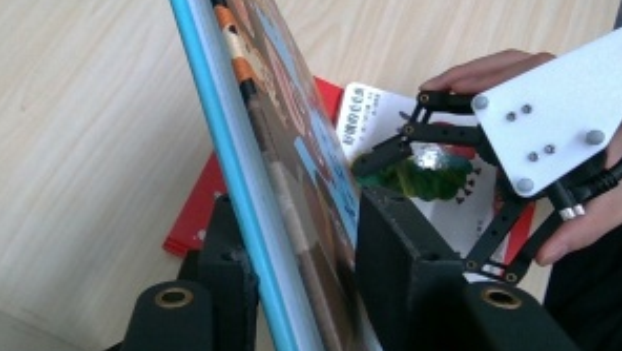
Question: Is the blue-edged cover @ x=244, y=152 further back in the scene than the point at x=610, y=244? Write 1 for yes and 0 for no.
Answer: 0

Question: the depth at the point at x=11, y=207 in centimeters? Use a full sentence.
Answer: The camera sees the point at x=11, y=207 at a depth of 30.2 cm.

Question: Can you estimate how far the blue-edged cover @ x=244, y=152 is from the point at x=583, y=34 in centimeters? Use a full sentence.
Answer: Taking depth into account, the point at x=583, y=34 and the blue-edged cover @ x=244, y=152 are 47.9 cm apart.

Question: Give me the range from the camera to the point at x=583, y=34. (in centimeters) Use a full sentence.
Answer: The point at x=583, y=34 is at a depth of 45.9 cm.

Question: i need the depth for the point at x=143, y=343
(in centimeters) Use a full sentence.
Answer: From where the picture was taken, the point at x=143, y=343 is about 5.8 cm away.

